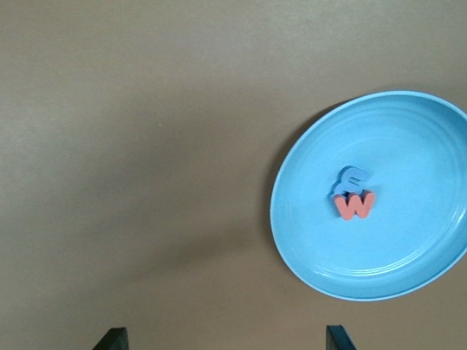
Question: What is the separation between the fingertips and the blue letter near 350,179? In centimetres, please.
Answer: About 19.4 cm.

Question: What is the separation between the fingertips and the blue plate near 422,147? In centimetres, please.
Answer: About 23.9 cm.

